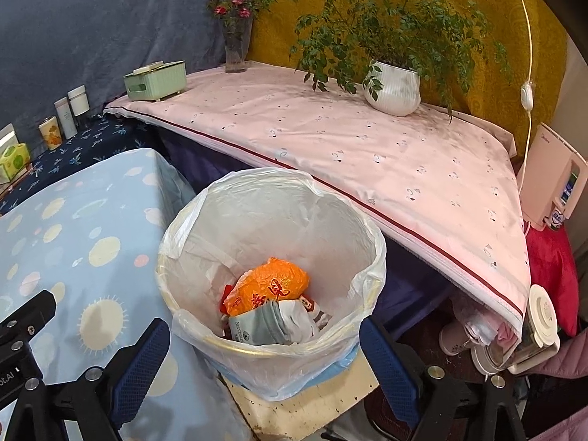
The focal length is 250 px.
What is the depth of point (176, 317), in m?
0.21
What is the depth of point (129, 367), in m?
0.07
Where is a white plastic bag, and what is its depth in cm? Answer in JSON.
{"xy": [253, 215], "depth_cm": 37.8}
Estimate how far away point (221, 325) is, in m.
0.40
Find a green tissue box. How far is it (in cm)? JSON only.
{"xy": [154, 82], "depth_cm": 56.3}
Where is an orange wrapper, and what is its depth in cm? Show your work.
Location: (278, 279)
Opposite edges: (229, 293), (305, 272)
Span in pixels = sqrt((305 - 229)^2 + (293 - 272)^2) = 79 px
Physical span ≈ 13.0 cm
Depth = focal length * physical span / span in pixels = 250 * 13.0 / 79 = 41.1 cm
